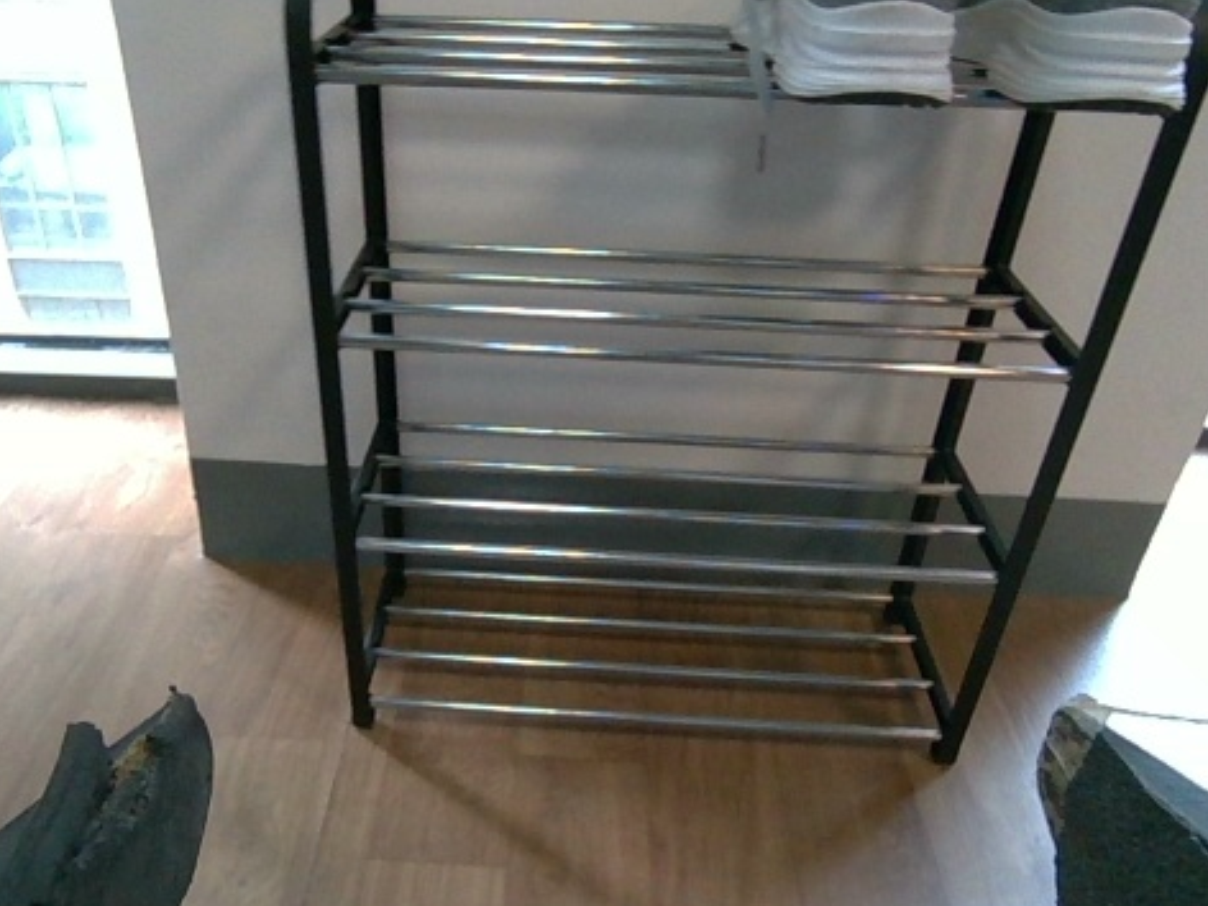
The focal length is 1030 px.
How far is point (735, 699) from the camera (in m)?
0.84
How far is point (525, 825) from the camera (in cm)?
74.3
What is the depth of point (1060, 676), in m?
0.87
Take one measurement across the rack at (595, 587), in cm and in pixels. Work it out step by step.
True size ≈ 49.7 cm
Opposite edges: (314, 318), (1101, 370)
Size in the image = √((1101 - 314)² + (370 - 318)²) = 789 px
